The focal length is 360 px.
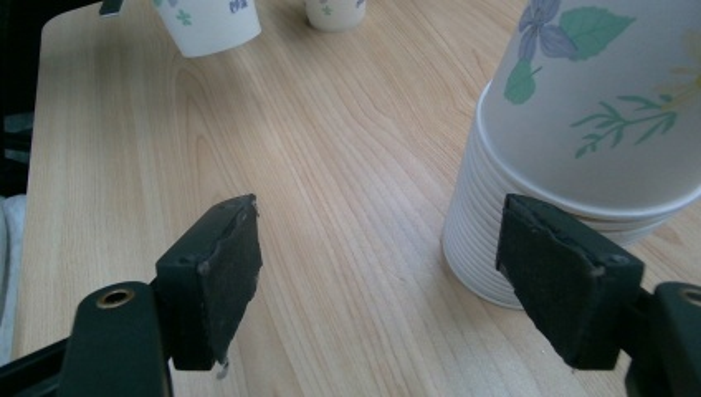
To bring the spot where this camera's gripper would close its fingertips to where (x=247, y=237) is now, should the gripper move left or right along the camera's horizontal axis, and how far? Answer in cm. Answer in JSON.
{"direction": "left", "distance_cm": 3.5}

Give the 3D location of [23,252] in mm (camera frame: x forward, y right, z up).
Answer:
(224, -205, -33)

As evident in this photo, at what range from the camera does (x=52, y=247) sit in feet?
0.735

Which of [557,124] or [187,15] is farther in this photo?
[187,15]

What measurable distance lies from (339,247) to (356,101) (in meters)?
0.119

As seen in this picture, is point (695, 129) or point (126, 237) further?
point (126, 237)

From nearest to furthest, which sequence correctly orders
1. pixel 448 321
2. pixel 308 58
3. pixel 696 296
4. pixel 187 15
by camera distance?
pixel 696 296 → pixel 448 321 → pixel 187 15 → pixel 308 58

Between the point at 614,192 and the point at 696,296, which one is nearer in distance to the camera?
the point at 696,296

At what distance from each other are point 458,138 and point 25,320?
11.01 inches

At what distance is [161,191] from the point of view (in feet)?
0.786

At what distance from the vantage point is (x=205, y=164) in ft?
0.815

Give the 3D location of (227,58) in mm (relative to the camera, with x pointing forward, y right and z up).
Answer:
(312, -106, 123)

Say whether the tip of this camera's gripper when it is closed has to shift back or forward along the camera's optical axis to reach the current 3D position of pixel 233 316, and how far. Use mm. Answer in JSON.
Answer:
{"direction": "back", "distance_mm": 31}

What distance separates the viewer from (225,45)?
218 mm

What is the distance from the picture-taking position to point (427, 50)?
0.293 m

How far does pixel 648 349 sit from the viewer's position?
6.2 centimetres

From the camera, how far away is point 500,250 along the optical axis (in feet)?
0.324

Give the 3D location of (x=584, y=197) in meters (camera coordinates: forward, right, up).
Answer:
(0.102, 0.067, 0.000)

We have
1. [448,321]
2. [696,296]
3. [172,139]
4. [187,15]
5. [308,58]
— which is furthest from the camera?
[308,58]

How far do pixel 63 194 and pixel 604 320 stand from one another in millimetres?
306

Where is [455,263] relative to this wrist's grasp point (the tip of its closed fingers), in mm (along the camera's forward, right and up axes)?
(73, 46, -25)

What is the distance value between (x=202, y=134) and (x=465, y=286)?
0.683 feet

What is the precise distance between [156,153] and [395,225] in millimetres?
181

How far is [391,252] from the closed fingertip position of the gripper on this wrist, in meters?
0.093

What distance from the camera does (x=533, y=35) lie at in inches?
3.59

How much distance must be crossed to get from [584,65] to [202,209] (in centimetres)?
21.2

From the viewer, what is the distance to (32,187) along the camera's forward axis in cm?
25.5
